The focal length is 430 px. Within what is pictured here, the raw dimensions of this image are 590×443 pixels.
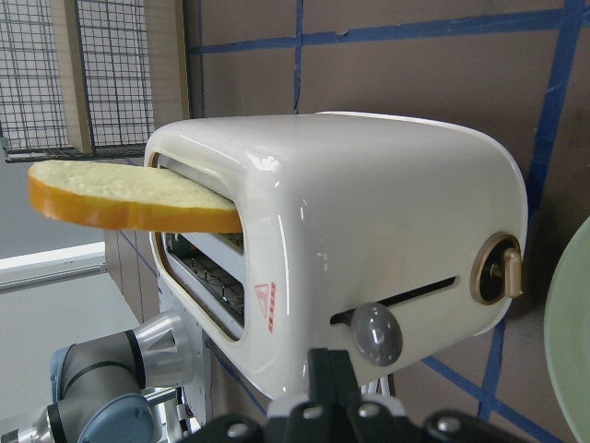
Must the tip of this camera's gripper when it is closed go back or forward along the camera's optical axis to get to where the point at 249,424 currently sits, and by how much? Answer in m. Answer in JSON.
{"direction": "back", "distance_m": 0.055}

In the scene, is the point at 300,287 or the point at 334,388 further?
the point at 300,287

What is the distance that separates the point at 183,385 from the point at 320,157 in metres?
0.776

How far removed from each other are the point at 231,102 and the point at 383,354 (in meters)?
0.450

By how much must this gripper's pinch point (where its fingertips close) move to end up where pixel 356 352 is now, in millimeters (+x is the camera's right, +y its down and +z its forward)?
(12, -4, 18)

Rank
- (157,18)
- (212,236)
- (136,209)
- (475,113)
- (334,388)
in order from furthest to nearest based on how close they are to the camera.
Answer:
(157,18) → (475,113) → (212,236) → (136,209) → (334,388)

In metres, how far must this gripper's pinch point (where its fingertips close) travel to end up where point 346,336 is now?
0.020

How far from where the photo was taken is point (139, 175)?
243 mm

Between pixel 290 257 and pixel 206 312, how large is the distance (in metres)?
0.123

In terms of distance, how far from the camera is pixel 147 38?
2.341 feet

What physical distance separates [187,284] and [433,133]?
0.613ft

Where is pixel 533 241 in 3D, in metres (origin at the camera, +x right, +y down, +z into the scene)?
(0.135, 0.013, 0.246)

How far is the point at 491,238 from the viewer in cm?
21.2

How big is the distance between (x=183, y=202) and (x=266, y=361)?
83mm

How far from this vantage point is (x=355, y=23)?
0.338 m

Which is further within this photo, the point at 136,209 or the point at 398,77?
the point at 398,77

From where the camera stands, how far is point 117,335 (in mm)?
787

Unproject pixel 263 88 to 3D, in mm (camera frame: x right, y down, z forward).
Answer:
(-41, -144, 472)

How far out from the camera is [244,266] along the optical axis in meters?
0.209

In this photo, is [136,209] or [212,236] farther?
[212,236]

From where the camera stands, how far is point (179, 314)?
82.7 cm

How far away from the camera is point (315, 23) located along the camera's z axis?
37.8 centimetres

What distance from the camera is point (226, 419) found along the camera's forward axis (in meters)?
0.106

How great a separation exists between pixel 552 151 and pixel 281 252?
16.4 cm

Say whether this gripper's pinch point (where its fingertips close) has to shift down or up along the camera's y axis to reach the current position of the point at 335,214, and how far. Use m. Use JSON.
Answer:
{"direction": "up", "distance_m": 0.062}

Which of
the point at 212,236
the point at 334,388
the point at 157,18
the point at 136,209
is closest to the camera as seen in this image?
the point at 334,388

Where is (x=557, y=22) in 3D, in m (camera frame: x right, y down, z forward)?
(0.132, -0.101, 0.218)
